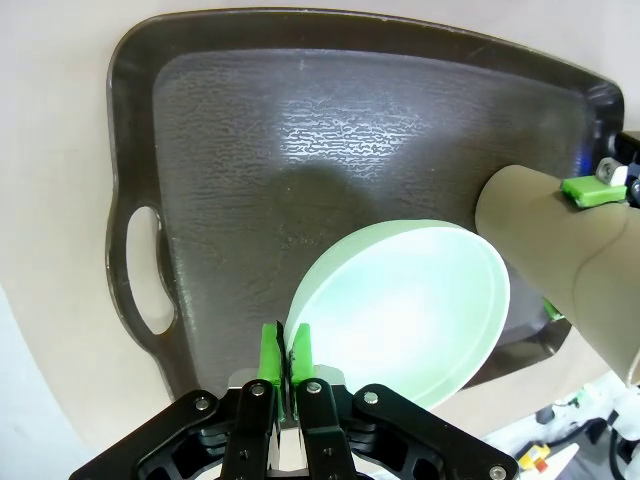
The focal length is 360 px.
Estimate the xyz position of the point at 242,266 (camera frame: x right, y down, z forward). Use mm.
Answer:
(-49, 13, 229)

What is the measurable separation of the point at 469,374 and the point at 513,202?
4.50 inches

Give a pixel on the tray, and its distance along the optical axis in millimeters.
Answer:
(250, 130), 197 millimeters

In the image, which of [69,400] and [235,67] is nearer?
[235,67]

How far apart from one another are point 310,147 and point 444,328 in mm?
128

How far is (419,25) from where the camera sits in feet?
0.549

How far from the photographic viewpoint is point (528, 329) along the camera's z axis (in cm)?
33.3

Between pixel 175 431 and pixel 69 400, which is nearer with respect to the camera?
pixel 175 431

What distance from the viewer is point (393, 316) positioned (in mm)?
184

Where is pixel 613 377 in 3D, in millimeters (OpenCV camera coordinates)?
(723, 324, 636)

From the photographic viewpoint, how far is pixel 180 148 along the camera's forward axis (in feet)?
0.628

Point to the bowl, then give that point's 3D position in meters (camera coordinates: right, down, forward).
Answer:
(410,310), at (0.047, 0.034, 0.183)

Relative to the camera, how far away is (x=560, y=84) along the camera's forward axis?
225mm

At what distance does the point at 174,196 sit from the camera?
7.94 inches

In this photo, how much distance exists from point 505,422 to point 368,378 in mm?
372

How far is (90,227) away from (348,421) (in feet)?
0.628

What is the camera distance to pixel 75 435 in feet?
0.859

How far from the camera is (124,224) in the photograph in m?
0.177
